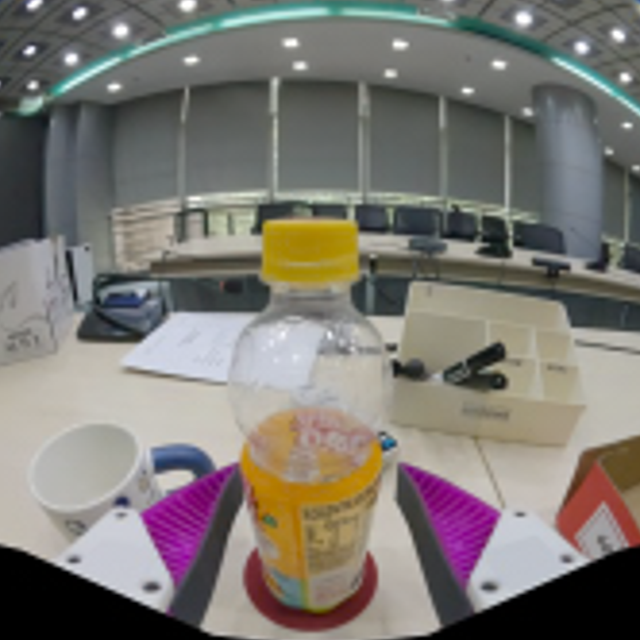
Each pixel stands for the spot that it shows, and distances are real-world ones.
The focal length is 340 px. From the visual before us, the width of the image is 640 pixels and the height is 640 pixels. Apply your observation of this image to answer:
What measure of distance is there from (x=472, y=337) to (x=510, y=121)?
6425 millimetres

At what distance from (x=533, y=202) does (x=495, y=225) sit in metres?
1.14

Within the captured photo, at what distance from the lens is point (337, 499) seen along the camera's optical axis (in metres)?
0.11

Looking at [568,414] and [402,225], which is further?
[402,225]

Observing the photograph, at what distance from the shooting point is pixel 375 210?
4.76 m

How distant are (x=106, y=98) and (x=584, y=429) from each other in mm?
5966

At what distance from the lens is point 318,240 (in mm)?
95

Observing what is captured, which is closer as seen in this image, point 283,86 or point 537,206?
point 283,86

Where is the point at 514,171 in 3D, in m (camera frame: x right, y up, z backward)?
(3.469, 2.731, -4.872)

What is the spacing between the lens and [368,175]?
4867 millimetres

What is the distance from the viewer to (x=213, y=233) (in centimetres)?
491.4

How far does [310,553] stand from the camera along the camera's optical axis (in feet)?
0.38

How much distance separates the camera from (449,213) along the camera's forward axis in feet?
15.56

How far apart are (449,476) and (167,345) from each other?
0.45 meters

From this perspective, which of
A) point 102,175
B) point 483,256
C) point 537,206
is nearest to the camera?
point 483,256

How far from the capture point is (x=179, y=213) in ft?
14.84

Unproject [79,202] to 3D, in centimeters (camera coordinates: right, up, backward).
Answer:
(-330.8, 169.2, -353.4)

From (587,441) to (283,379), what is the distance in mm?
387

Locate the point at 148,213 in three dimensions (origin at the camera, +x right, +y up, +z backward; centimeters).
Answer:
(-271.0, 172.6, -467.9)

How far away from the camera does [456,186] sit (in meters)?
4.99

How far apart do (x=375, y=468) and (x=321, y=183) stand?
17.088 feet

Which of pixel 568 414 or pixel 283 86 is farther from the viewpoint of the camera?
pixel 283 86

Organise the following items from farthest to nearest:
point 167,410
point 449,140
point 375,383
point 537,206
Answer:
point 537,206
point 449,140
point 167,410
point 375,383
